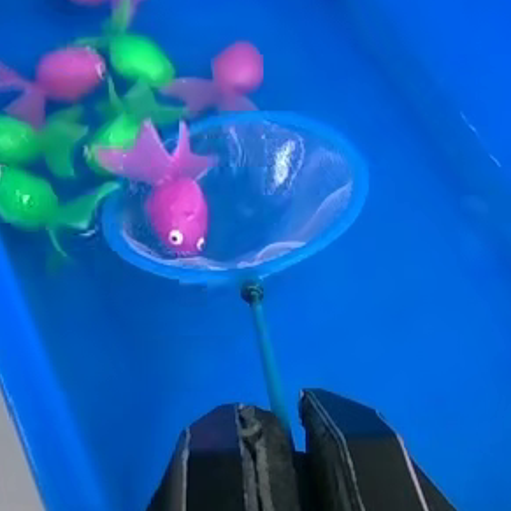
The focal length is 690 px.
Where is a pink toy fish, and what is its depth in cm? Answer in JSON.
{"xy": [174, 204], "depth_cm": 17.8}
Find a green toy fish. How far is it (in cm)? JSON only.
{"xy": [2, 139], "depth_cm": 19.3}
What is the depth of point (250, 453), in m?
0.075
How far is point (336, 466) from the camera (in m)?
0.070
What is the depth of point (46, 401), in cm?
12.1
